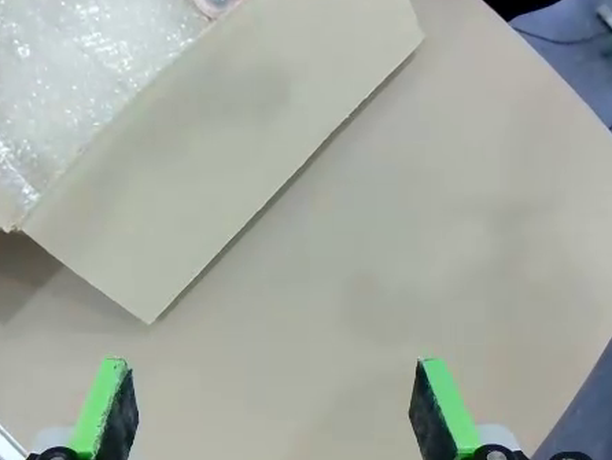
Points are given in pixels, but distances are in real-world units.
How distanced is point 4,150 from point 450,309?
1.310ft

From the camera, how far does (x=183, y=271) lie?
35.3 cm

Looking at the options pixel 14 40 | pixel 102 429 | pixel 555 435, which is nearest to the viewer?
pixel 102 429

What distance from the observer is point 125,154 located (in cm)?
29.5

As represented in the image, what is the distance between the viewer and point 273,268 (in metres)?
0.385

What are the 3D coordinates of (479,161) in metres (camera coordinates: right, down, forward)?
(0.155, -0.062, 0.419)

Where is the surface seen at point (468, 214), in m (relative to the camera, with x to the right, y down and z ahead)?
(0.141, -0.014, 0.411)

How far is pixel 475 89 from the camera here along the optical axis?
427mm

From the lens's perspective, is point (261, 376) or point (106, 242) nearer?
point (106, 242)

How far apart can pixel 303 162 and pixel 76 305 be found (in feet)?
0.715

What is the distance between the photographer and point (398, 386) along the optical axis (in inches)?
15.17

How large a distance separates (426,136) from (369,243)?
0.108 m

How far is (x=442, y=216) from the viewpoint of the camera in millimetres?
407

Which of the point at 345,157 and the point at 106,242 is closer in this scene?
the point at 106,242

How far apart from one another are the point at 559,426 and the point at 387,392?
1.165 metres

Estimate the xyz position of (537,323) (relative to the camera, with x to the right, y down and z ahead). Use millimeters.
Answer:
(210, 84, 407)

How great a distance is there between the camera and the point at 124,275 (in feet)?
1.072

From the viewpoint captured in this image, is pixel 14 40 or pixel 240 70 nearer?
pixel 240 70

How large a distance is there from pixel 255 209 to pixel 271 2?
0.499ft

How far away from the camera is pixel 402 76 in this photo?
1.375ft

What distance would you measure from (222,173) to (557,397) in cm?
35.9

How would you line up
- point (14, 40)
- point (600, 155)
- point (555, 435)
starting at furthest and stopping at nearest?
point (555, 435)
point (600, 155)
point (14, 40)

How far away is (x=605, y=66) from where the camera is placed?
1413mm
